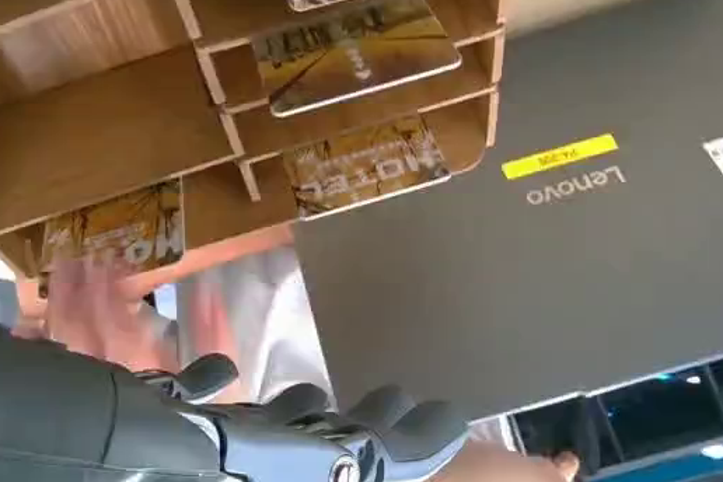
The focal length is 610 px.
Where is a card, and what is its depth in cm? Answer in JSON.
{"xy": [377, 45], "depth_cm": 17.0}
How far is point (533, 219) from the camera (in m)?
0.359
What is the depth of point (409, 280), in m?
0.358
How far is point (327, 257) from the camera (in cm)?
37.4
